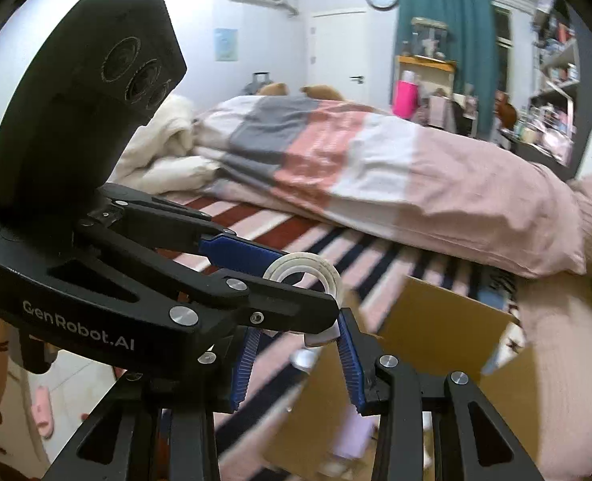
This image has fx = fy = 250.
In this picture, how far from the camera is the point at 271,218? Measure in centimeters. 59.7 cm.
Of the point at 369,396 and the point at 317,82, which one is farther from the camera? The point at 317,82.
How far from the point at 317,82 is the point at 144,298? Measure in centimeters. 361.1 cm.
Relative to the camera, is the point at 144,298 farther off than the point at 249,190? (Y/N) N.
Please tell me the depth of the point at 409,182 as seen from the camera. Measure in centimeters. 46.0 cm.
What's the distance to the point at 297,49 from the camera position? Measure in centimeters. 257.1 cm.
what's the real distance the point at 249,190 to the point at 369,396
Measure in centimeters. 62.6 cm.
